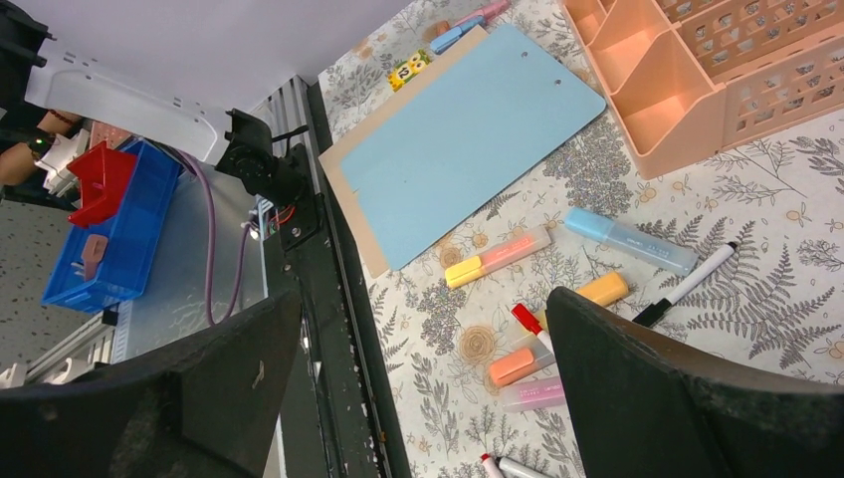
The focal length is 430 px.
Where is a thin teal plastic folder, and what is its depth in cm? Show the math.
Position in the image: (508, 104)
Endpoints: (366, 218), (558, 63)
Size in pixels = sqrt((558 - 366)^2 + (218 - 63)^2) = 247 px
True size: about 30.8 cm
Depth = focal length * true size / size in pixels = 430 * 30.8 / 247 = 53.6 cm
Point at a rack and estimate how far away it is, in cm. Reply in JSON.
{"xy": [731, 90], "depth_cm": 32.7}
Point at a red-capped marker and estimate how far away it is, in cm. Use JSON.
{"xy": [520, 311], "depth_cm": 39.7}
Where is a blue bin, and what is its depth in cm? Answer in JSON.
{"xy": [130, 229], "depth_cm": 80.4}
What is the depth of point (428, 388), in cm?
44.2
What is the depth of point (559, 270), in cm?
42.3
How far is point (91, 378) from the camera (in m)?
0.074
